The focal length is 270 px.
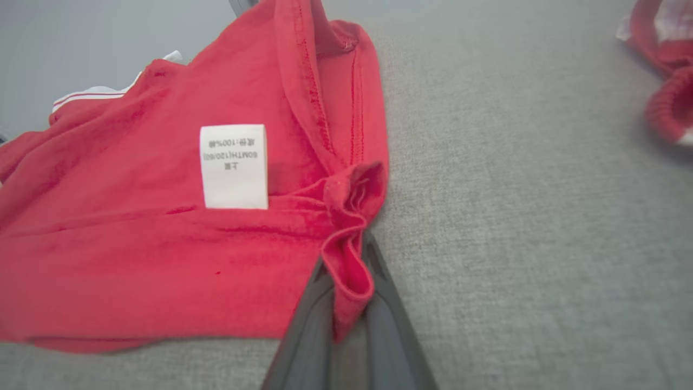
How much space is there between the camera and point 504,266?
0.272 ft

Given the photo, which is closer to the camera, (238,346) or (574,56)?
(238,346)

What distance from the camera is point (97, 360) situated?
101mm

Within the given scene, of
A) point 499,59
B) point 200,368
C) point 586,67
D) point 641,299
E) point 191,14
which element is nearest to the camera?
point 641,299

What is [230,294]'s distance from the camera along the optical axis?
0.096 meters

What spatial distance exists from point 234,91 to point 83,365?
151 mm

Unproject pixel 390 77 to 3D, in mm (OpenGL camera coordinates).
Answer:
(26, 85, -162)

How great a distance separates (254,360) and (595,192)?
12.7 centimetres

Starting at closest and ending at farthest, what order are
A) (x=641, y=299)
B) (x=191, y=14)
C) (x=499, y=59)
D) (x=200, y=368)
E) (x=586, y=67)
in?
(x=641, y=299), (x=200, y=368), (x=586, y=67), (x=499, y=59), (x=191, y=14)

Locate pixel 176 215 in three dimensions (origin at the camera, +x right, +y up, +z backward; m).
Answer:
(-0.074, 0.001, -0.116)

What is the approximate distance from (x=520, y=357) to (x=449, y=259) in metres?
0.032

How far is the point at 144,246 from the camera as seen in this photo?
0.115 m

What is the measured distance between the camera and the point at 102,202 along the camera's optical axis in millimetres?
142

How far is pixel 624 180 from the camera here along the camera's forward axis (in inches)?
3.44

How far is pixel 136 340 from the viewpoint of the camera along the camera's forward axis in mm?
99

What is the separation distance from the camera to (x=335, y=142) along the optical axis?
132 millimetres

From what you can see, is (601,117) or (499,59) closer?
(601,117)

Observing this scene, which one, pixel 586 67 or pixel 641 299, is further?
pixel 586 67

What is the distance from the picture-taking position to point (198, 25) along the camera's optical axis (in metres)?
0.539

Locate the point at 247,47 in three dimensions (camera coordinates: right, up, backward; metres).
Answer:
(-0.067, 0.113, -0.177)

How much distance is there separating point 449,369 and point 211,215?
0.333ft

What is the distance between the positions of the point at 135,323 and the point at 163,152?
0.322 feet

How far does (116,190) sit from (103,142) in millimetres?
70
